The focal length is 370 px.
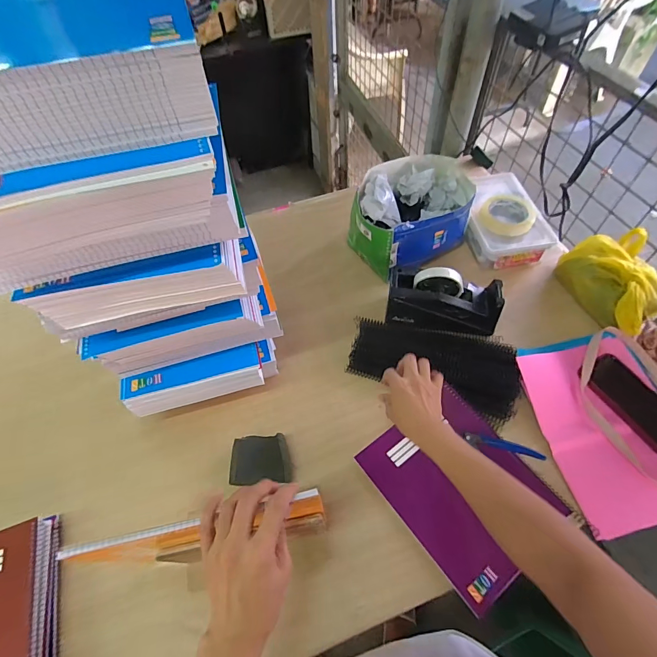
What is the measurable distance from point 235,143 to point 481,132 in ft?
6.306

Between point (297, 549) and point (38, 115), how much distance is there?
0.561m

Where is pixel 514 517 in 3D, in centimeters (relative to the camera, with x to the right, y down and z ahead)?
(19.0, 19.3, 38.0)

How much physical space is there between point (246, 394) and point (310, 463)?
174mm

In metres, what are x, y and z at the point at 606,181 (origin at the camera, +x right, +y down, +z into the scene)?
(0.549, -0.291, 0.735)

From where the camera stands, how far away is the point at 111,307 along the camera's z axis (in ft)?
1.393

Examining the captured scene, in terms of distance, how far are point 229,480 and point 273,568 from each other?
0.263 metres

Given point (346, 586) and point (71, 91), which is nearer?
point (71, 91)

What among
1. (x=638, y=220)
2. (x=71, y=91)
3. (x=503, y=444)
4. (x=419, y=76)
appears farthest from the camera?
(x=419, y=76)

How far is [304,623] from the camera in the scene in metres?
0.500

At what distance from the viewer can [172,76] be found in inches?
9.82

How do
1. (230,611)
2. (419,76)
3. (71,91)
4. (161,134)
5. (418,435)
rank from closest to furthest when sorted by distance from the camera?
(71,91) → (161,134) → (230,611) → (418,435) → (419,76)

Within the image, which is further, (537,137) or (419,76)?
(419,76)

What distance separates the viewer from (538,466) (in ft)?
1.913

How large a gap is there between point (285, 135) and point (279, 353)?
227.4 centimetres

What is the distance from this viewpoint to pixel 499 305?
0.651 meters

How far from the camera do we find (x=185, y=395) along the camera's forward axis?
583 mm

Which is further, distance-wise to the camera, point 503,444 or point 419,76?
point 419,76

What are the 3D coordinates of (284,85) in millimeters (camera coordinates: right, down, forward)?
(-268, -1484, 2271)

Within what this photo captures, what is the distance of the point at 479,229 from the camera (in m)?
0.777

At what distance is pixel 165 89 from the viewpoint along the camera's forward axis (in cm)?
25.4

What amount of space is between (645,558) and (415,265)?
927mm

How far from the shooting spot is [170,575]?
20.69 inches
